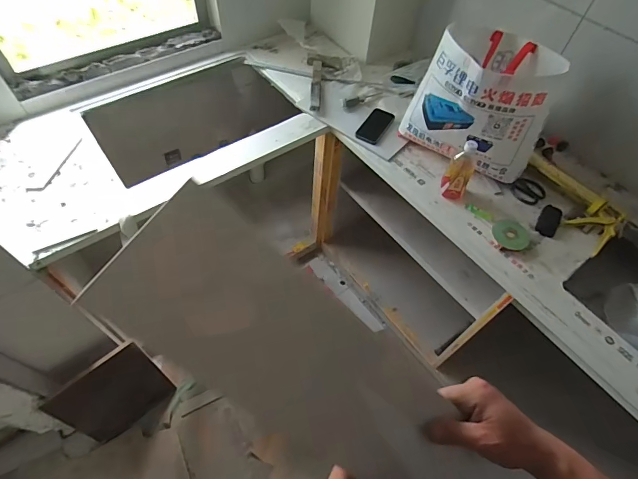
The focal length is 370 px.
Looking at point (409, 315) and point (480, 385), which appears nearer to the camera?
point (480, 385)

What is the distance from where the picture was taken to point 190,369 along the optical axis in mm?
1547

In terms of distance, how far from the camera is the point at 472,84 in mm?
916

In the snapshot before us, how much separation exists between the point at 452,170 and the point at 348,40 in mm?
804

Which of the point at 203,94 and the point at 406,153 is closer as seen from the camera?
the point at 406,153

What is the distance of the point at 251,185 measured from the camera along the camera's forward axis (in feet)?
6.54

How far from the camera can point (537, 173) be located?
1.17 metres

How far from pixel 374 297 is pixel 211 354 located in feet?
2.58

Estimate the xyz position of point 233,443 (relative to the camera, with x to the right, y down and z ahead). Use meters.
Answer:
(-0.331, 0.787, 1.453)

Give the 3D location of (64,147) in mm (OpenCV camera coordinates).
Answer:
(-798, -287, 1167)

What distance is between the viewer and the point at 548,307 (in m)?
0.94

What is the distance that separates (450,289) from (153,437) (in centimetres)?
128.8

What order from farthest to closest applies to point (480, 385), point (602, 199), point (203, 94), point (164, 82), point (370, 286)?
point (370, 286) → point (203, 94) → point (164, 82) → point (602, 199) → point (480, 385)

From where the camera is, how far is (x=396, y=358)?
1.77 m

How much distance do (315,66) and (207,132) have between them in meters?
0.62

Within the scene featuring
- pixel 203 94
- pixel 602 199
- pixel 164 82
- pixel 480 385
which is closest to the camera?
pixel 480 385

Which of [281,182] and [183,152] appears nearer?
[183,152]

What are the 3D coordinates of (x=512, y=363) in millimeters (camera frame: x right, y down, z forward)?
(657, 421, 1273)

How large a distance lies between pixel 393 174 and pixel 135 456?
143.0 cm

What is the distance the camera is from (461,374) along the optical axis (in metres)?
1.49

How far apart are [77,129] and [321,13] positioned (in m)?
1.06

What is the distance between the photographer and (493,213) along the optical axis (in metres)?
1.10

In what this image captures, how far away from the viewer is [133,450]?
1461mm
